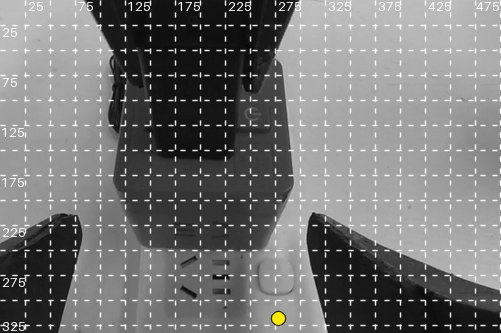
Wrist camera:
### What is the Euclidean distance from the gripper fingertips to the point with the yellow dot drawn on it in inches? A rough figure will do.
3 in

